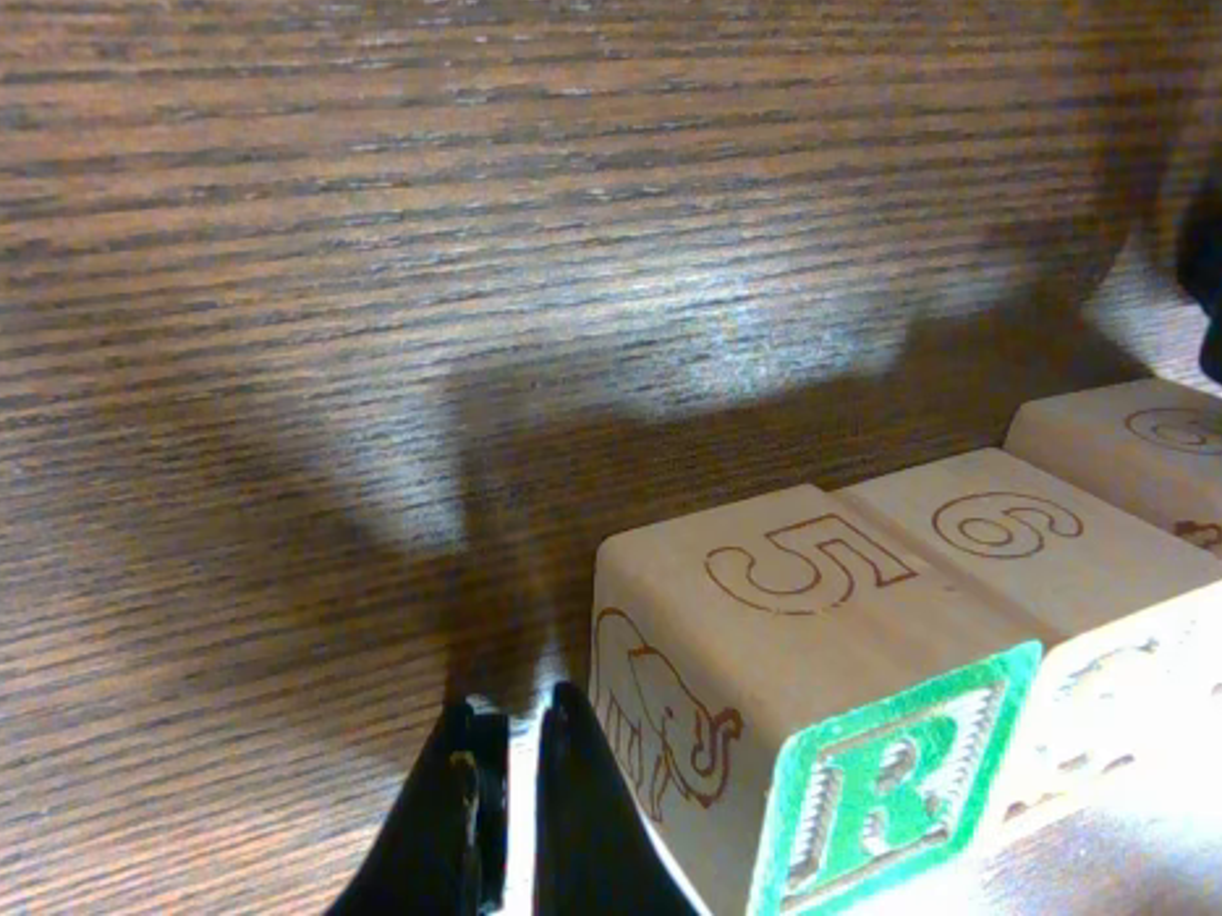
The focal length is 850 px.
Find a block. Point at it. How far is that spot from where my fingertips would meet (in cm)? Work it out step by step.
Where the fingertips would meet: pixel (477, 748), depth ≈ 9.5 cm
Block: pixel (1118, 590), depth ≈ 8.5 cm
Ahead = object depth − fingertip depth = 8.5 − 9.5 = -1.0 cm
Right of the fingertips ≈ 6.5 cm
Down from the fingertips ≈ -1.9 cm
Total distance = √(ahead² + right² + down²) = √((-1.0)² + 6.5² + (-1.9)²) = 6.8 cm
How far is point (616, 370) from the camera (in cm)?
8.3
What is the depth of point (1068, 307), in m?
0.105
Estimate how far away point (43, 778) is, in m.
0.078
